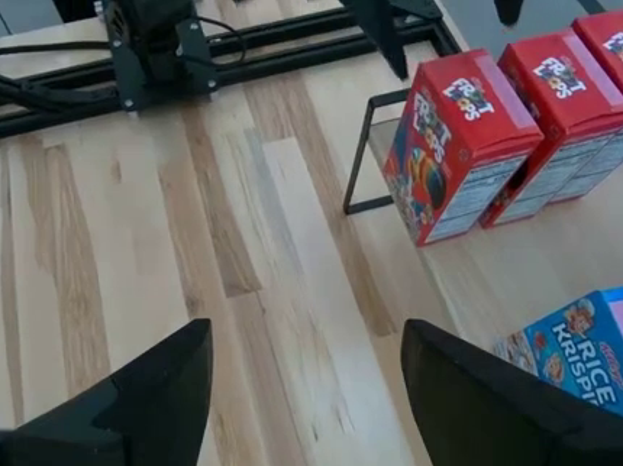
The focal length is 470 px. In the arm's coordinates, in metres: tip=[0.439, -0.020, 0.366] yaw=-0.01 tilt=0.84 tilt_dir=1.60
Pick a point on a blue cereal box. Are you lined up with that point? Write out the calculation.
Blue cereal box: pixel (610, 349)
Where the gripper would land if it went straight down: (297, 464)
Error right in the image ~ 0.146 m
Error up in the image ~ 0.029 m
Image right, in the arm's axes = (cos(yaw), sin(yaw)) = (cos(-0.01), sin(-0.01)) = (1.000, -0.010)
Image up, in the arm's axes = (-sin(yaw), cos(yaw)) = (0.010, 1.000)
Move = error right * image right + error up * image up = 0.146 * (1.000, -0.010) + 0.029 * (0.010, 1.000) = (0.146, 0.028) m
New position = tip + move = (0.439, -0.020) + (0.146, 0.028) = (0.585, 0.008) m
Distance to move = sqrt(0.146**2 + 0.028**2) = 0.149 m
Lined up (within 0.02 m)? 0.149 >= 0.02, so no
